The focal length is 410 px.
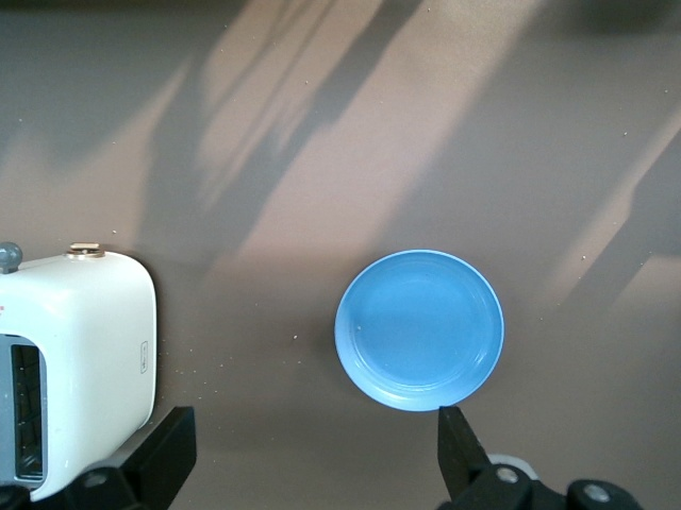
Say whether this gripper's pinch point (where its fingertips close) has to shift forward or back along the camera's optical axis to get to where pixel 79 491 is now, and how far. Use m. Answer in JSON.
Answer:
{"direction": "back", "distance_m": 0.065}

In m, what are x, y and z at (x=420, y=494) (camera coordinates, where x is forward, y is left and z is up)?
(0.544, -0.102, -0.313)

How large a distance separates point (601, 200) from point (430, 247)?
0.686 ft

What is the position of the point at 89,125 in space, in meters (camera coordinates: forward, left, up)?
(0.491, 0.305, 0.161)

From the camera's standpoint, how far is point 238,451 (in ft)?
1.783

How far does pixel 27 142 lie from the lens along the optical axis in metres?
0.496

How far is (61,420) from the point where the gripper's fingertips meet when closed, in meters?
0.328

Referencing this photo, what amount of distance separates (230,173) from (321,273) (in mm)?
163

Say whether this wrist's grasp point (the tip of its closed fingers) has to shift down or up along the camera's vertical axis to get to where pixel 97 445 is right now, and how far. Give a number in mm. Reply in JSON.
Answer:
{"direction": "down", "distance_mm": 124}

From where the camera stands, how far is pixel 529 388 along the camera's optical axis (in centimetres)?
51.9

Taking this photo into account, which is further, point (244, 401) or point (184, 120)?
point (244, 401)

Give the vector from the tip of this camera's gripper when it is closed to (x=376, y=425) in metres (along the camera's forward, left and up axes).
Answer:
(0.368, -0.052, -0.153)

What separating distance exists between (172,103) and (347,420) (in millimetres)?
447

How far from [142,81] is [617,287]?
0.622m

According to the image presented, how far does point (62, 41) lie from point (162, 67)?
120mm

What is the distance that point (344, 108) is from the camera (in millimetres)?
479

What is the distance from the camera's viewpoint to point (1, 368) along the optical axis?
36.6 centimetres

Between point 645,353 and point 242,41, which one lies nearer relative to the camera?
point 242,41

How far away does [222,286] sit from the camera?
513 mm

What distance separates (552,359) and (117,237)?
1.849 feet

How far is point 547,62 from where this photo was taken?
1.528ft

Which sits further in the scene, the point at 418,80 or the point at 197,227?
the point at 197,227

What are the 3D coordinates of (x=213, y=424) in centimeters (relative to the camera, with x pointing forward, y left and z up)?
(53.9, 17.2, -21.7)

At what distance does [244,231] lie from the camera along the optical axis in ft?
1.649

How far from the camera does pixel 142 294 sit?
0.475m
